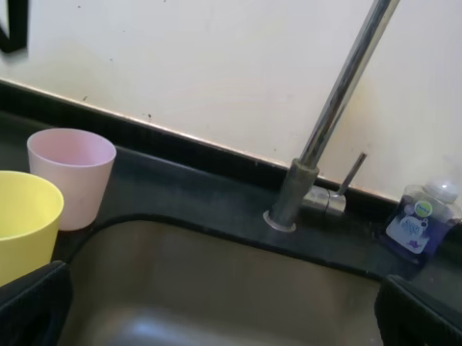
- If the faucet slides left in the image, does the sideways gap between it and the pink cup get smaller?
A. no
B. yes
- B
- If the arm was aimed at the soap bottle at column 423, row 216 but stopped at the faucet, on which side of its target did it miss, left or right?
A. left
B. right
- A
- If the arm slides the soap bottle at column 423, row 216 to the right in the image, does that move it toward or away from the pink cup?
A. toward
B. away from
- B
- Looking from the bottom of the picture upward, is the faucet seen later than the soap bottle at column 423, row 216?
A. yes
B. no
- A
